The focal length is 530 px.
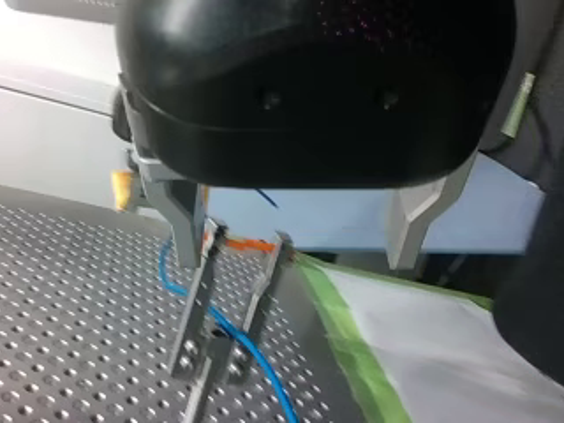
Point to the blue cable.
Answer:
[256,358]

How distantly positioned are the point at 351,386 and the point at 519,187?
0.71 m

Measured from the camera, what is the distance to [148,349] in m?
0.39

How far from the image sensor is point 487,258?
3.487ft

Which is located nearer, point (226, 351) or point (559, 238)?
point (226, 351)

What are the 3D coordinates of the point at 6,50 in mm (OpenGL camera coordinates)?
(-511, 299, -983)

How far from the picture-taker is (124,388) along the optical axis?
1.118 feet

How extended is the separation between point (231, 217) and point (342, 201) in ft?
0.64

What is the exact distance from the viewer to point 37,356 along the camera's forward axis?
34.4 centimetres

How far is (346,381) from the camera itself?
437 millimetres

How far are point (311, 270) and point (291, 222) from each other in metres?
0.12

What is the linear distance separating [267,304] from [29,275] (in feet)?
1.02

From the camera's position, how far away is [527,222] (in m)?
0.87

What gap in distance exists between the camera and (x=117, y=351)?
1.240 feet

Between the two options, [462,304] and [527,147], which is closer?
[462,304]

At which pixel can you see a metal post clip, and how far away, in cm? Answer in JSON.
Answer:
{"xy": [192, 309], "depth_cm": 19.4}

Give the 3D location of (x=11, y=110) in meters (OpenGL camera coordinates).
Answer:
(-0.509, 0.191, -0.994)

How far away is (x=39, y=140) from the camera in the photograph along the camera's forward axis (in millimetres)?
1026

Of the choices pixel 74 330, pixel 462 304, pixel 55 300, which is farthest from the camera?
pixel 462 304
